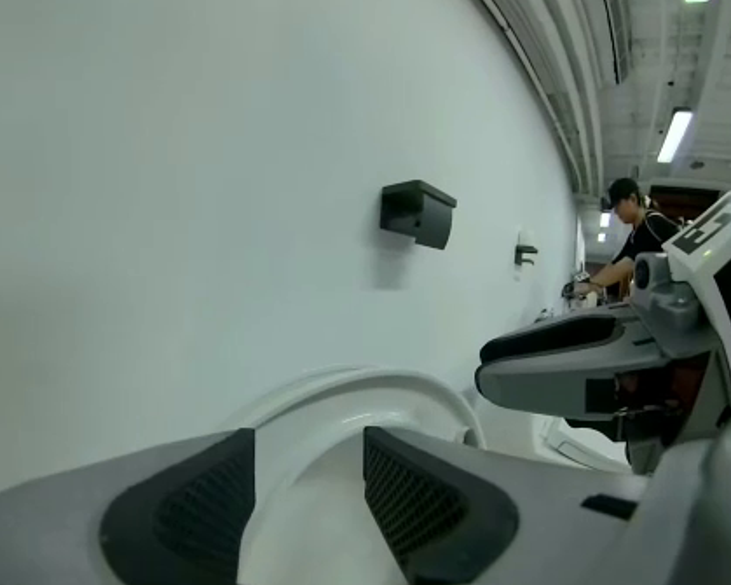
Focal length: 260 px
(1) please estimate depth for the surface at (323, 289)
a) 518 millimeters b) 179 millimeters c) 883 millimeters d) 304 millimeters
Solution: a
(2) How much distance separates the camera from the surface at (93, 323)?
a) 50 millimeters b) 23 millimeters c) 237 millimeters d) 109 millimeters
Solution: c
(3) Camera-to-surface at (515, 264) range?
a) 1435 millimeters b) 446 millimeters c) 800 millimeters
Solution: a
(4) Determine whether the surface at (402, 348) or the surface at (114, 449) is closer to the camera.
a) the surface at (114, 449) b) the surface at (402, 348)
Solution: a
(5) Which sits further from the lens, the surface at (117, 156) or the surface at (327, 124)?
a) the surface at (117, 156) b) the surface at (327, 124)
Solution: b
